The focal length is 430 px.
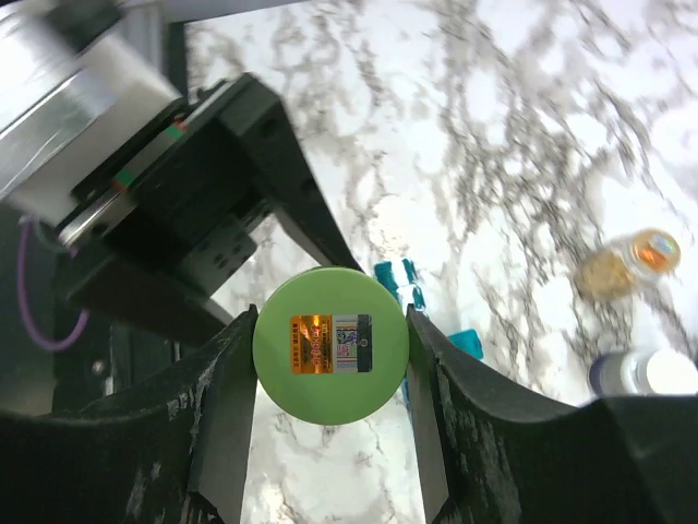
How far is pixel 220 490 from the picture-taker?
89 millimetres

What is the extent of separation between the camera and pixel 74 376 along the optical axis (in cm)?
43.4

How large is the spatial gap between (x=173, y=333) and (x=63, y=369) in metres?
0.36

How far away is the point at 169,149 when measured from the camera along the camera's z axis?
0.465 feet

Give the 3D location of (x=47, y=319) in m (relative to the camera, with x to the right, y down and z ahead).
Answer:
(-0.325, 0.059, 0.452)

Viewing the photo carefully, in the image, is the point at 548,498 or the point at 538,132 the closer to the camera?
the point at 548,498

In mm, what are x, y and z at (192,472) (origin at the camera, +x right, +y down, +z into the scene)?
(-28, 37, 75)

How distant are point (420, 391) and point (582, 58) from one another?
1.826 ft

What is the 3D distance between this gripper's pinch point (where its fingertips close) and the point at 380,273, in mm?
279

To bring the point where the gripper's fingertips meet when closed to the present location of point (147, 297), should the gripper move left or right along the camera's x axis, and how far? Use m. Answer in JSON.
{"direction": "left", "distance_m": 0.066}

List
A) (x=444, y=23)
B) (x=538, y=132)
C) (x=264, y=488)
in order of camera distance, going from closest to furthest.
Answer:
1. (x=264, y=488)
2. (x=538, y=132)
3. (x=444, y=23)

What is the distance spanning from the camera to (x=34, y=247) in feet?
1.56

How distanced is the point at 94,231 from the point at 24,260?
0.43m

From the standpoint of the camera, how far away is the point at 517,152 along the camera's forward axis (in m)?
0.48

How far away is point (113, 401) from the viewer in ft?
0.25

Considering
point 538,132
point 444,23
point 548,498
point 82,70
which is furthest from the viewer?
point 444,23

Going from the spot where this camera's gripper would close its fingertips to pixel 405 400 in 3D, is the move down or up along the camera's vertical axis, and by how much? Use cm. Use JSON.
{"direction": "down", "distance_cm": 11.1}

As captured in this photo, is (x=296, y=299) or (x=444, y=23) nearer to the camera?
(x=296, y=299)

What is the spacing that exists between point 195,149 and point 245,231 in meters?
0.07

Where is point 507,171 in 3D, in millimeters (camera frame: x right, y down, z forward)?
(173, -103, 475)

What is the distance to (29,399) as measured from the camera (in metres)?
0.43

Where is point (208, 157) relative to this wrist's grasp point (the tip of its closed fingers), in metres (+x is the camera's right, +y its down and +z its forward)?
(-0.046, -0.058, 0.005)

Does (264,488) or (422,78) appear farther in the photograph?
(422,78)

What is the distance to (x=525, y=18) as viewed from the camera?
0.53 metres

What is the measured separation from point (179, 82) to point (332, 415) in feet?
1.75

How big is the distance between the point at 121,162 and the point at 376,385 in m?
0.11

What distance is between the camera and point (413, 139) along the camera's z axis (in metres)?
0.49
